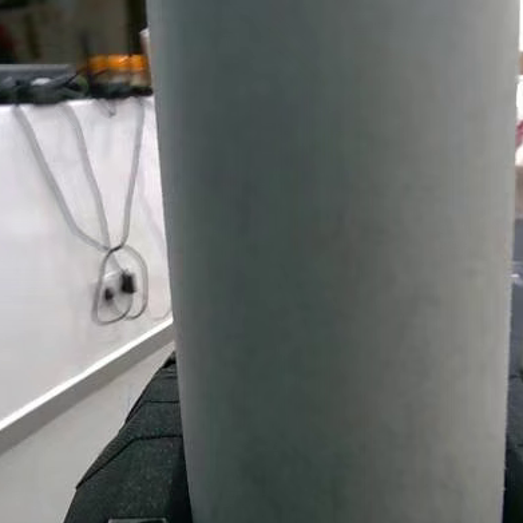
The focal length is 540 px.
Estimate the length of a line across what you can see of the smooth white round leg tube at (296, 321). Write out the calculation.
Actual span: about 3.6 cm
Edges: (175, 321), (506, 321)
Span in pixels = 506 - 175 = 331 px
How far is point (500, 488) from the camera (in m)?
0.062
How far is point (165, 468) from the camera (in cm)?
6.7
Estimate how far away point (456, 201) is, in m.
0.054
